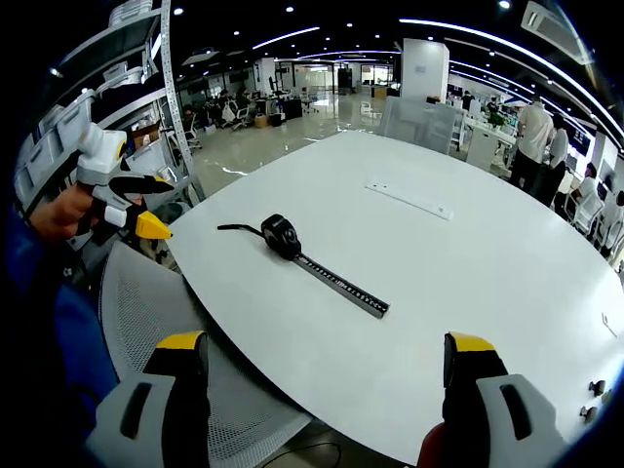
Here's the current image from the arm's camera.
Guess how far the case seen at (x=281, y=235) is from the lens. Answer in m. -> From the look of it, the case seen at (x=281, y=235) is 0.418 metres from the camera.
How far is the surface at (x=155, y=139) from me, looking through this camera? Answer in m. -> The distance between the lens and the surface at (x=155, y=139) is 0.878 metres.
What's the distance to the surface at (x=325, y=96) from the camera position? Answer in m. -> Looking through the camera, the surface at (x=325, y=96) is about 5.145 metres away.
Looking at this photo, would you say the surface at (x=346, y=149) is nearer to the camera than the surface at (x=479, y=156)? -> Yes.
